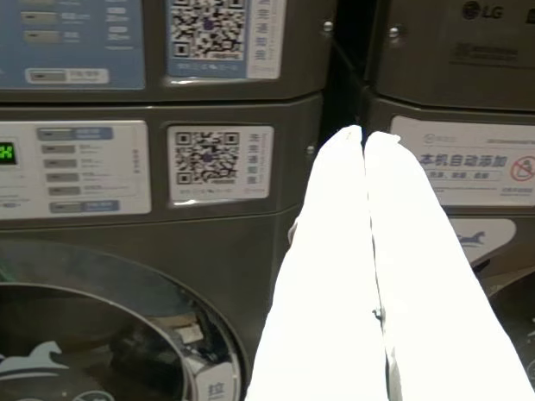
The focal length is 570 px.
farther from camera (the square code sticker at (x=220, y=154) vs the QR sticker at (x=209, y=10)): the square code sticker
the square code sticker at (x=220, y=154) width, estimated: 10.1 centimetres
